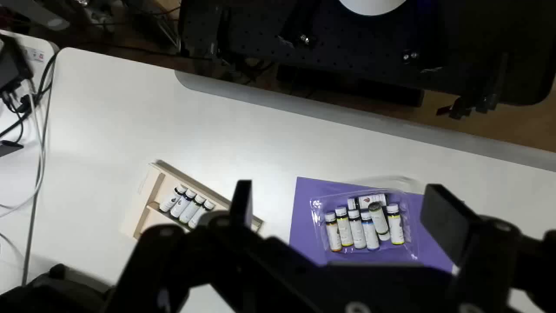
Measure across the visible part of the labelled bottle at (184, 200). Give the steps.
Actual size ≈ 7.6 cm
Opposite edges: (172, 216), (192, 190)
Size in the image = √((192 - 172)² + (216 - 190)²) = 33 px
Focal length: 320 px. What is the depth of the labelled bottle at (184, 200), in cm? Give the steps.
Depth = focal length · actual size / size in the image = 320 · 7.6 / 33 = 73.7 cm
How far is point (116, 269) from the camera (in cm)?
77.2
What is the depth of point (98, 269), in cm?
78.2
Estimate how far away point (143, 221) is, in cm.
74.0
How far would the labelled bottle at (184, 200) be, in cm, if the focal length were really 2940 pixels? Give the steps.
Depth = focal length · actual size / size in the image = 2940 · 7.6 / 33 = 677.1 cm
